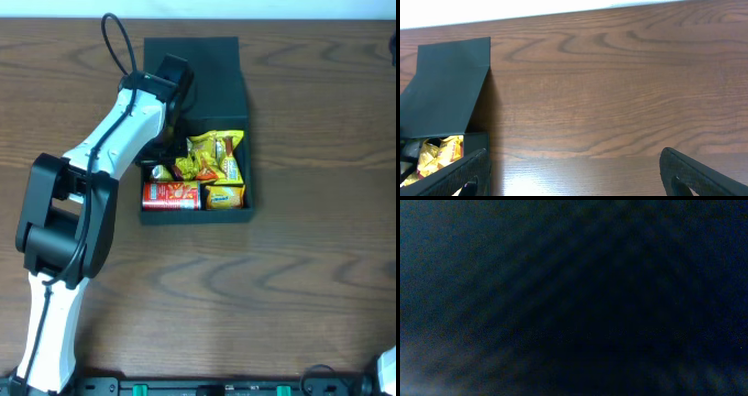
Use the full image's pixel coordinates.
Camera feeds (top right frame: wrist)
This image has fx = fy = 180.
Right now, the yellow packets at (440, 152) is 41.0 cm from the gripper tips.
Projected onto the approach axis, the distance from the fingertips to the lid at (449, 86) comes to 30.5 cm.
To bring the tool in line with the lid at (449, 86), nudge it left.
